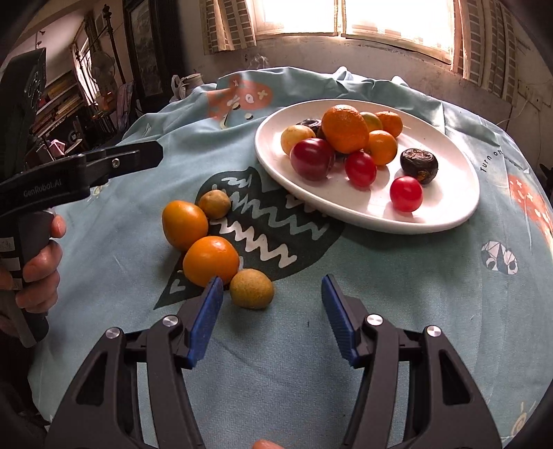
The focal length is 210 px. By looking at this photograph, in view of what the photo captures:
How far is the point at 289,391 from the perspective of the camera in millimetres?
95

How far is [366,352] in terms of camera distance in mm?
61

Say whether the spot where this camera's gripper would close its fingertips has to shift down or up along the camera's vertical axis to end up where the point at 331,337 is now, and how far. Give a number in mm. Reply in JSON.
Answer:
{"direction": "down", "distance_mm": 30}

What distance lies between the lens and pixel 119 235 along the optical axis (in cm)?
18.7

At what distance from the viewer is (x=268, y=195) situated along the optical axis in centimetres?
18.6

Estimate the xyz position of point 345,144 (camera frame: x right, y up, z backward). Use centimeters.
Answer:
(6.2, 7.0, -16.7)

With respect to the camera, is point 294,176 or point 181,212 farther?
point 294,176

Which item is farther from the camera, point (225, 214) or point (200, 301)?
point (225, 214)

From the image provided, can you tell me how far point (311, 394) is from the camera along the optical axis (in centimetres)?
9.2

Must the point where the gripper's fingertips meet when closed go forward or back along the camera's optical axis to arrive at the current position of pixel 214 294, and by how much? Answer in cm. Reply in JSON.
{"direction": "back", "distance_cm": 2.7}

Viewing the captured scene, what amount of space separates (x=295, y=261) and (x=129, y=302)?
14.1 cm

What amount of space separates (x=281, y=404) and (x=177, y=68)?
5.704 feet

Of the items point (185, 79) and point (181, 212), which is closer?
point (181, 212)

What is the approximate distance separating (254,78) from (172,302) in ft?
1.27

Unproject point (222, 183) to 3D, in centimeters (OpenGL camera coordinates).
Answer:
(-5.2, 4.2, -20.7)

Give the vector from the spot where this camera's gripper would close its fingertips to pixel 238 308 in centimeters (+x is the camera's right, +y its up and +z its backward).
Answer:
(-2.5, -1.9, -0.4)

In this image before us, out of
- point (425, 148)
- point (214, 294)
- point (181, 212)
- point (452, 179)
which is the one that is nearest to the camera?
point (214, 294)

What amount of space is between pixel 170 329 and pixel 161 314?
81 millimetres

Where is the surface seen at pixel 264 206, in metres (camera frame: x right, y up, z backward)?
(-0.007, 0.016, -0.177)

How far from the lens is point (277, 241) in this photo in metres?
0.16

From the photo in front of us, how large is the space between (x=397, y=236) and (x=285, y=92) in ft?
1.07

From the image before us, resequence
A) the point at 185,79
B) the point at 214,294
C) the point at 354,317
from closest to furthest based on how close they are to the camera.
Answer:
1. the point at 354,317
2. the point at 214,294
3. the point at 185,79

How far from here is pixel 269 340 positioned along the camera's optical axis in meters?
0.12

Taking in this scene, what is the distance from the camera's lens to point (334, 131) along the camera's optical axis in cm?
16.5

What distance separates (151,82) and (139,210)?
1.67 metres

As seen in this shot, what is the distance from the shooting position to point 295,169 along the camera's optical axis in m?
0.18

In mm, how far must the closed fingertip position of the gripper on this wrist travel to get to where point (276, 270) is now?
21
